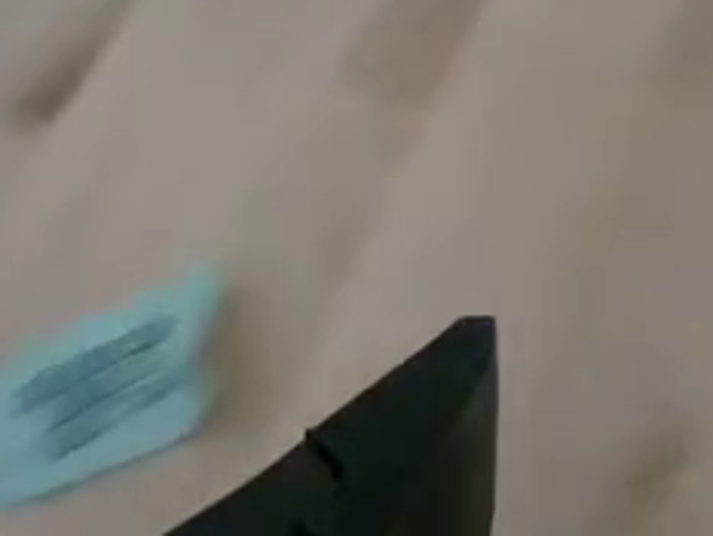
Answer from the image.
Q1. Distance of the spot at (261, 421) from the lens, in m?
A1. 0.20 metres

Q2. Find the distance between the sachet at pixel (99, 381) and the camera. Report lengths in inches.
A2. 9 inches

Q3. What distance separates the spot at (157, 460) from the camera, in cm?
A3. 21 centimetres

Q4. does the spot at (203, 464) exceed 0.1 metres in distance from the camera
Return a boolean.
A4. True

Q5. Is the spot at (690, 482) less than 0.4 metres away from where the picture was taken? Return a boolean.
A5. True

